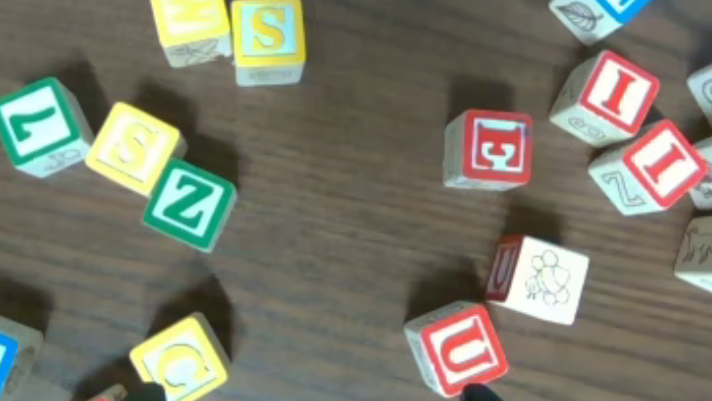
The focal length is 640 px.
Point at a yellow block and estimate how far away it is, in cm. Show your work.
Pixel: (179, 358)
Opposite edges: (163, 330), (200, 395)
Apparent size = sqrt((200 - 163)^2 + (395 - 330)^2) = 75 px
True size: about 3.0 cm
Distance from the camera = focal length * true size / apparent size = 640 * 3.0 / 75 = 25.6 cm
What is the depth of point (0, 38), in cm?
29.3
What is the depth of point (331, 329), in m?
0.289
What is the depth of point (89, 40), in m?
0.296
